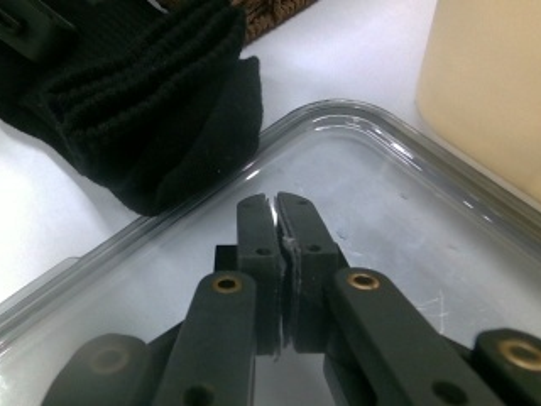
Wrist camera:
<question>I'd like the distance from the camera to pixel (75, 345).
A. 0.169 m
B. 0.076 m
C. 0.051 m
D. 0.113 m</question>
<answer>D. 0.113 m</answer>
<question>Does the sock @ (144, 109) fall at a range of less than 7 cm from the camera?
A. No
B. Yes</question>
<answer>A. No</answer>
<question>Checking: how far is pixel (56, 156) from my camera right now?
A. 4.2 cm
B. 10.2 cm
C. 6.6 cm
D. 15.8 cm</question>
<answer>D. 15.8 cm</answer>
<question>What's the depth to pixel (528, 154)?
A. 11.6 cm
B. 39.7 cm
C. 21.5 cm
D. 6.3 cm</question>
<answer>A. 11.6 cm</answer>
